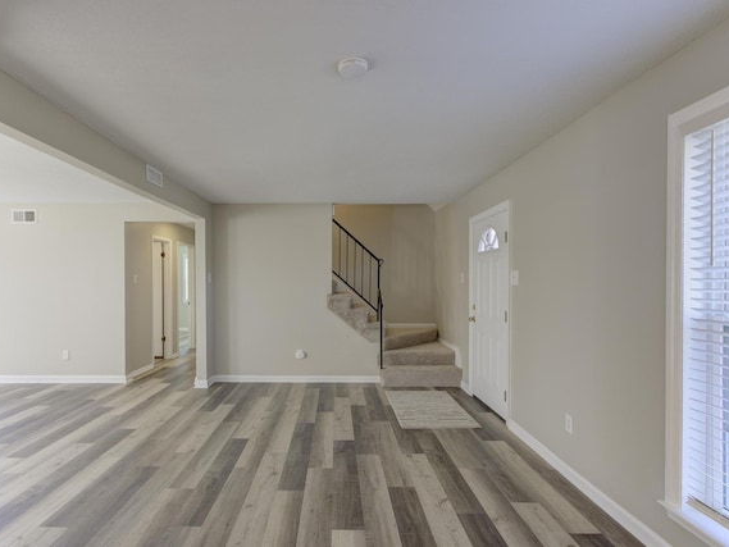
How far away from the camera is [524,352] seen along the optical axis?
10.8 feet

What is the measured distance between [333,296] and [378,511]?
10.6 feet

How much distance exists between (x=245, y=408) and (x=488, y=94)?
3.79 m

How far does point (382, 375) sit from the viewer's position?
16.6 feet

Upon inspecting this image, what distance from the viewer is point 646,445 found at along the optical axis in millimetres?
1994

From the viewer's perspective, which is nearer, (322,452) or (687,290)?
(687,290)

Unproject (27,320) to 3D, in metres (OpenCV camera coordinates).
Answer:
(-4.63, 0.65, 5.08)

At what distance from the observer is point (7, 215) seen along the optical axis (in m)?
5.09

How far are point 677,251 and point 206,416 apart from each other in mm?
4039

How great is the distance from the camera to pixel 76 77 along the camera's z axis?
1.94 m

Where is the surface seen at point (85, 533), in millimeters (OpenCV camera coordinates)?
(-1563, 1454, 2078)

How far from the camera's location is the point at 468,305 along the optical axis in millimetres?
4719

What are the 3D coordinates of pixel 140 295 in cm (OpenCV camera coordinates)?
(-333, 32, 553)

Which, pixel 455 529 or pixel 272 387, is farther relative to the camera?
pixel 272 387

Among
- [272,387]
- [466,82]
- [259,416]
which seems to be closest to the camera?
[466,82]

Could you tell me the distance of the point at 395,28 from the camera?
160 cm

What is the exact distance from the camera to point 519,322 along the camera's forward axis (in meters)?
3.39

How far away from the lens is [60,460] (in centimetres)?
292

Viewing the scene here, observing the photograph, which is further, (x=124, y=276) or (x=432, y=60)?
(x=124, y=276)

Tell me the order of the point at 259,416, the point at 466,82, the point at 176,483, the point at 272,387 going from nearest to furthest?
the point at 466,82 → the point at 176,483 → the point at 259,416 → the point at 272,387

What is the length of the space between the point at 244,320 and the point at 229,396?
1.07 metres

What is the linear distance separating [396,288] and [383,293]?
247 millimetres

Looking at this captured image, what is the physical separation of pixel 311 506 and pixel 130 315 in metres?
4.22
